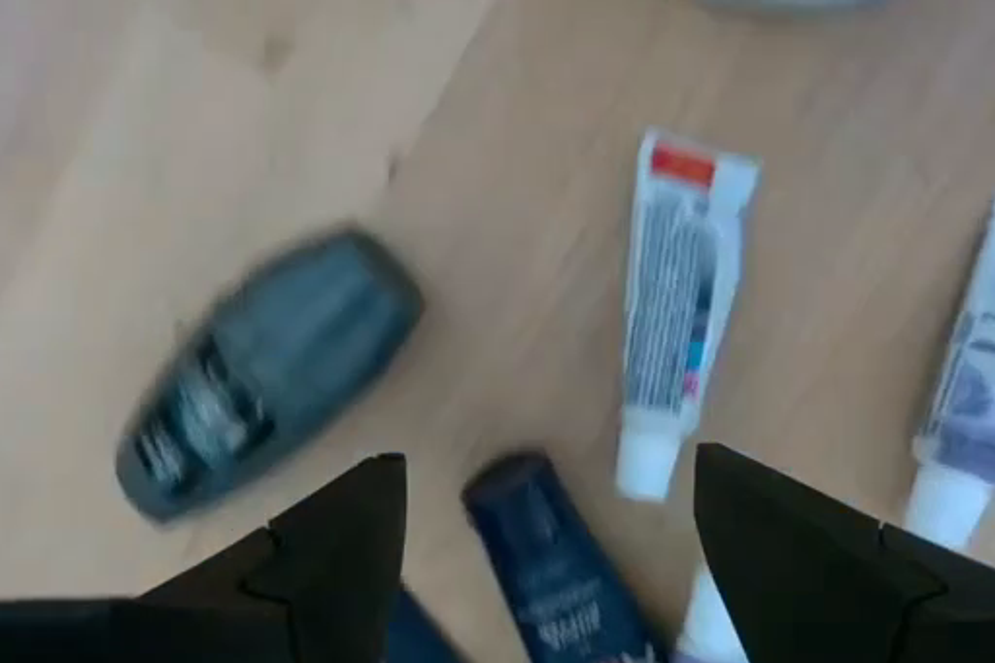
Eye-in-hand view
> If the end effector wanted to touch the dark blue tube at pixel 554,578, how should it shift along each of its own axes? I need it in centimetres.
Right: 0.9 centimetres, down: 6.5 centimetres, forward: 5.0 centimetres
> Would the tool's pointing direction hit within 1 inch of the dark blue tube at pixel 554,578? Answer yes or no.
No
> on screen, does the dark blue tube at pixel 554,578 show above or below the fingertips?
Below
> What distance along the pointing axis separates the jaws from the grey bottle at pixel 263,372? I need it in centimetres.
Around 5.4 centimetres
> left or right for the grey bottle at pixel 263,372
Left
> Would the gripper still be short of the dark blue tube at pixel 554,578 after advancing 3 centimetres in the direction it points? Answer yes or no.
Yes
